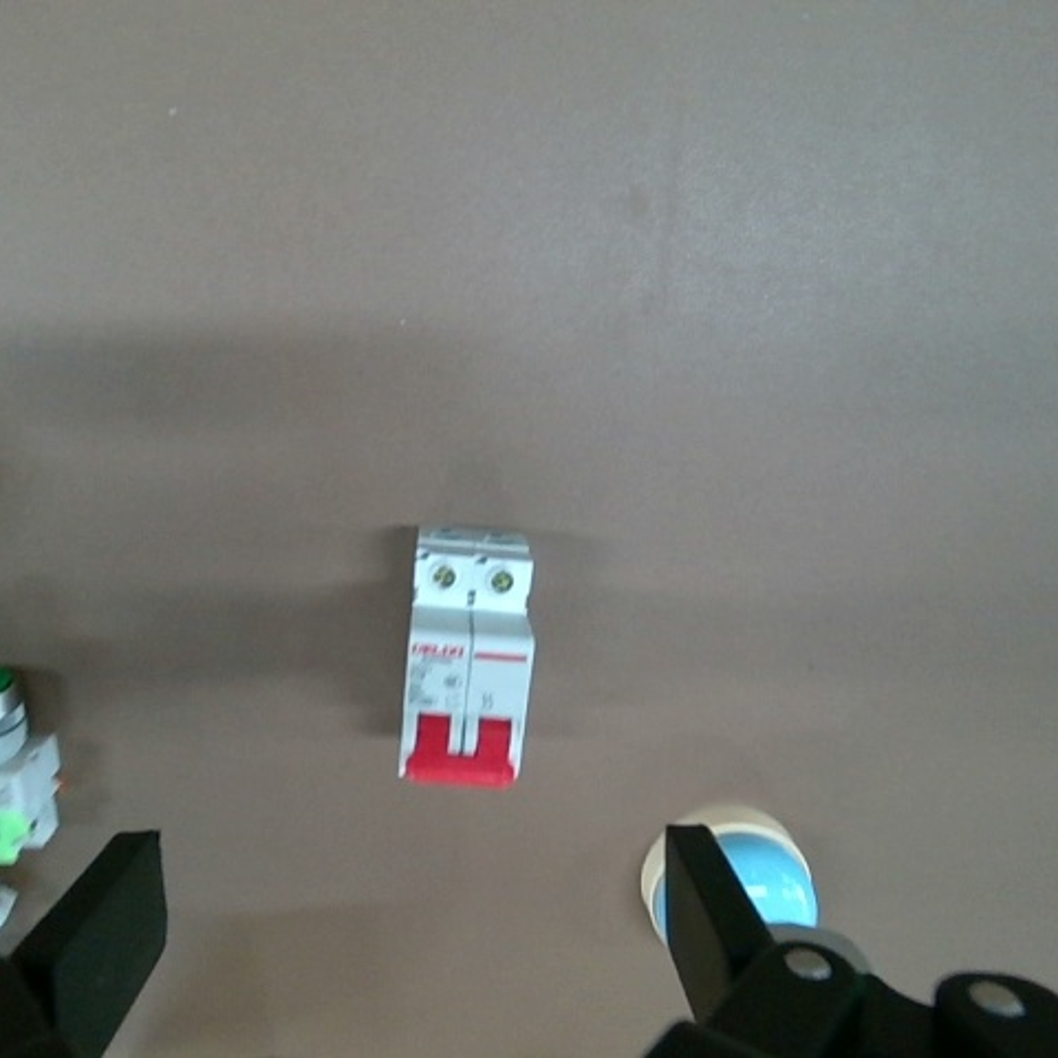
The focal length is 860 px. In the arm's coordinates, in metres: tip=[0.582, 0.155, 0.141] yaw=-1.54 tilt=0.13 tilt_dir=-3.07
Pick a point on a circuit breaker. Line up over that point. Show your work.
Circuit breaker: at (470, 655)
Going straight down, the gripper lands at: (427, 670)
Gap right in the image: about 0.012 m
Gap up in the image: about 0.005 m
Image right, in the arm's axes = (cos(yaw), sin(yaw)) = (cos(-1.54), sin(-1.54)) = (0.031, -1.000)
Image up, in the arm's axes = (-sin(yaw), cos(yaw)) = (1.000, 0.031)
Move = gap right * image right + gap up * image up = 0.012 * (0.031, -1.000) + 0.005 * (1.000, 0.031) = (0.005, -0.012) m
Target = tip + move = (0.582, 0.155) + (0.005, -0.012) = (0.587, 0.143) m
Length of the move = sqrt(0.005^2 + (-0.012)^2) = 0.013 m
Lined up before moving (within 0.02 m)? 0.013 < 0.02, so yes
